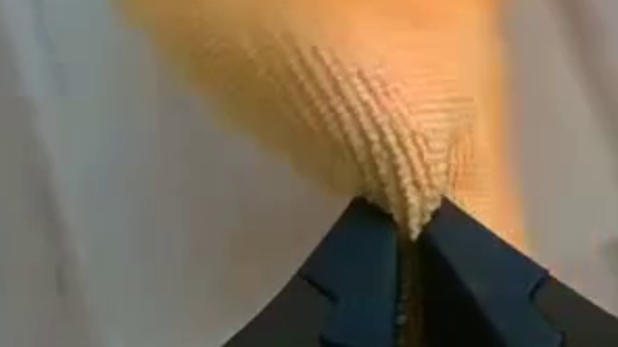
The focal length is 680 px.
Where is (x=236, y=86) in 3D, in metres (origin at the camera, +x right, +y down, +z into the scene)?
(-0.010, -0.012, 0.097)

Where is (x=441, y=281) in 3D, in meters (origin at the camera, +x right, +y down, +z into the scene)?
(0.016, 0.013, 0.084)

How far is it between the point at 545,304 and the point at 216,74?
0.055m

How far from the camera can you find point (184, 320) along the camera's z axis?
22.6 cm

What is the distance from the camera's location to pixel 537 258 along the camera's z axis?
22.2cm

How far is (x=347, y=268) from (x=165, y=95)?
163 millimetres

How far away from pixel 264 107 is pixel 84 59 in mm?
153

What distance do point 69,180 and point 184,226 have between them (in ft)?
0.133

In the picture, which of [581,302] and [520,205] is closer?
[581,302]

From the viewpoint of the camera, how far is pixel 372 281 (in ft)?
0.243

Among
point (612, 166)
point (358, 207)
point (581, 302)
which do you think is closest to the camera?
point (581, 302)

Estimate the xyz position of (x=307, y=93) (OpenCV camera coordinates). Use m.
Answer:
(0.000, -0.011, 0.092)

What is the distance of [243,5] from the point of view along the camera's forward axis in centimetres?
9.4

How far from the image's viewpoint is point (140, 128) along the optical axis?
22.7cm

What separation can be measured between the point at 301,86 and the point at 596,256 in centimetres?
16.4

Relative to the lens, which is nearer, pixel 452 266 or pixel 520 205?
pixel 452 266

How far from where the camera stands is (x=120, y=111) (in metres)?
0.228

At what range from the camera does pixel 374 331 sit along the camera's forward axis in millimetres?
64

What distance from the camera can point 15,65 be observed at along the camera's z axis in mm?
229

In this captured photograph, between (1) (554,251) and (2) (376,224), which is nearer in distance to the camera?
(2) (376,224)

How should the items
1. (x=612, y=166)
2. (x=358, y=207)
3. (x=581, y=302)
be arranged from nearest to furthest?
(x=581, y=302) → (x=358, y=207) → (x=612, y=166)

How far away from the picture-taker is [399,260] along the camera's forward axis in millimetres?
83
